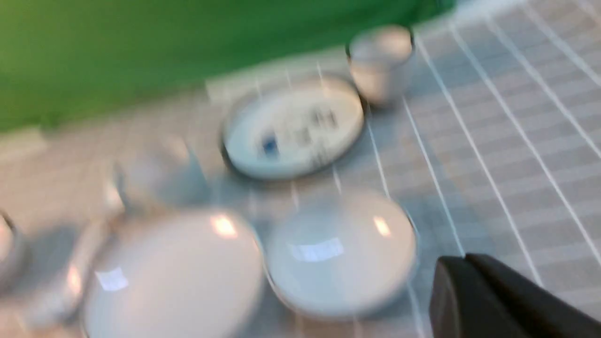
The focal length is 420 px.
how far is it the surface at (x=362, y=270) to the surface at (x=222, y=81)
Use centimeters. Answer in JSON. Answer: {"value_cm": 40.1}
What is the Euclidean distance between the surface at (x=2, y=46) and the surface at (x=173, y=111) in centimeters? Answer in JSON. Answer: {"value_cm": 27.7}
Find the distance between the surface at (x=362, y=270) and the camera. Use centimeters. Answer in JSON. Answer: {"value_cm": 36.7}
